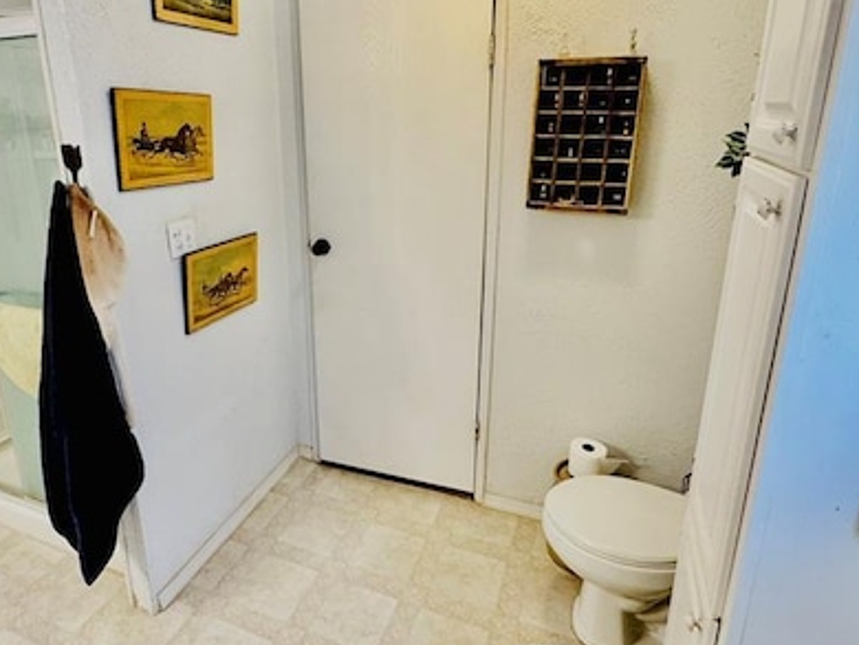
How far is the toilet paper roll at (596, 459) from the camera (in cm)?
191.9
